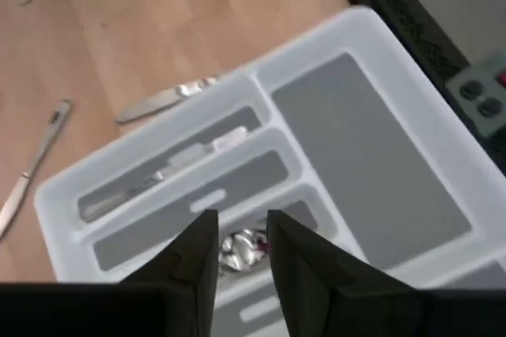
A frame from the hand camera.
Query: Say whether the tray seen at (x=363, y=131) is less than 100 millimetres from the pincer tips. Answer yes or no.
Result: No.
